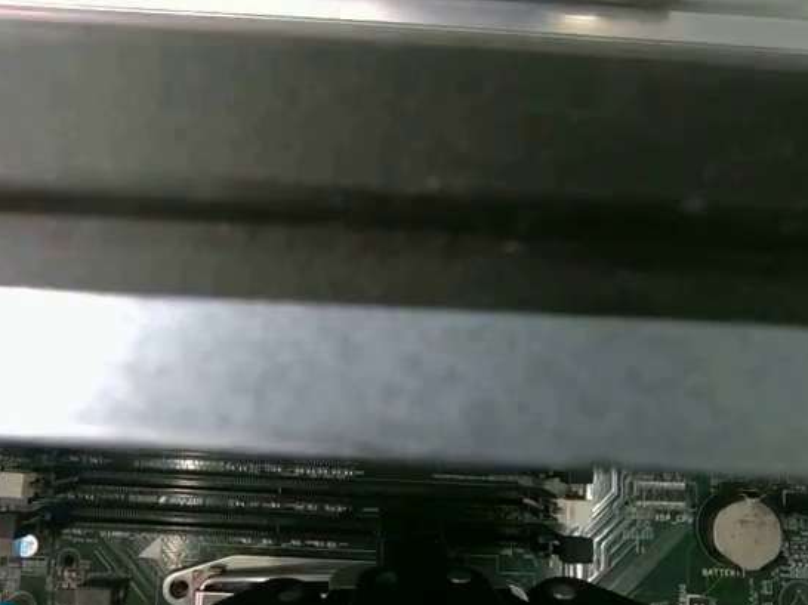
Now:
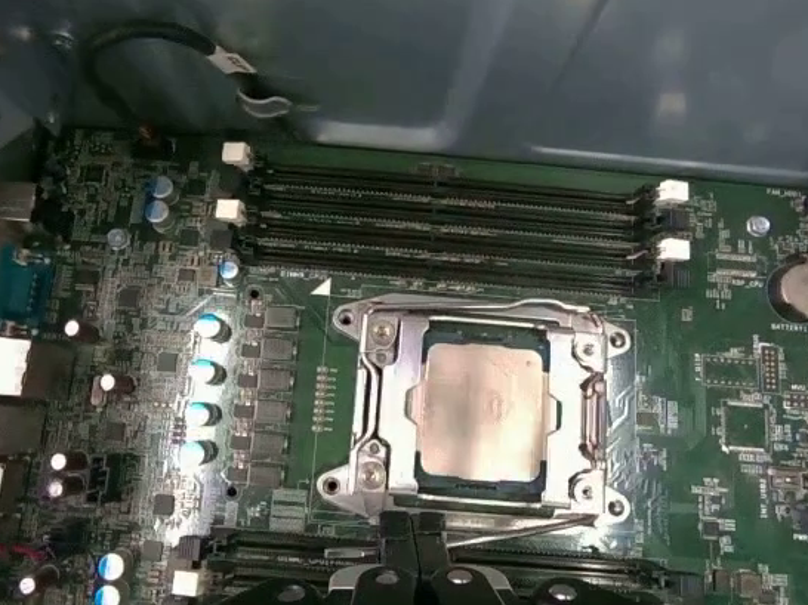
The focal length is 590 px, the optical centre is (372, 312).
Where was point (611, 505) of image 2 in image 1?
out of view
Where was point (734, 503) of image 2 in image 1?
out of view
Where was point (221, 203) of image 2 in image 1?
[3, 478]
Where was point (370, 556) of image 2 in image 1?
out of view
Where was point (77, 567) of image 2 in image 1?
out of view
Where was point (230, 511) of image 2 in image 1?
out of view
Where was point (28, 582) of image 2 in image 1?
out of view
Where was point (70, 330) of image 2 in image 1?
out of view
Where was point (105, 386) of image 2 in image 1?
out of view
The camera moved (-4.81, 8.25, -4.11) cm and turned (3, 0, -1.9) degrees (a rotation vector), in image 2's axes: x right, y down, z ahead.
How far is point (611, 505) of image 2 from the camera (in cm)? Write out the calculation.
In image 1: out of view, so can't triangulate
Depth by eye ≈ 19.3 cm
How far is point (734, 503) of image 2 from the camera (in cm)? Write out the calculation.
In image 1: out of view, so can't triangulate
Depth by eye ≈ 19.4 cm
